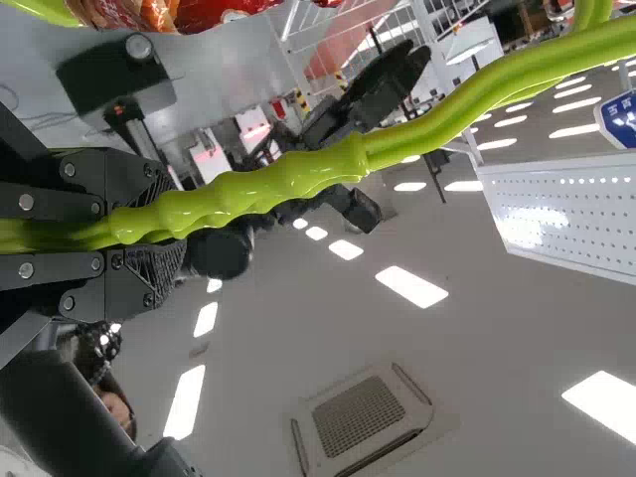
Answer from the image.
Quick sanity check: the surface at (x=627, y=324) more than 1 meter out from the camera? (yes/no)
yes
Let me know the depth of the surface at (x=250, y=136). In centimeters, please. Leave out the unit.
561.5
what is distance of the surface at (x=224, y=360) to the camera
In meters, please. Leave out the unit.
3.758
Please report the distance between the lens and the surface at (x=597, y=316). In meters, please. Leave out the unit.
2.268
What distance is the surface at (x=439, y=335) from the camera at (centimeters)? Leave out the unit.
272.4
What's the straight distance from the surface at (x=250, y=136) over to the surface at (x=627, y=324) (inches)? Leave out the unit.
188.3
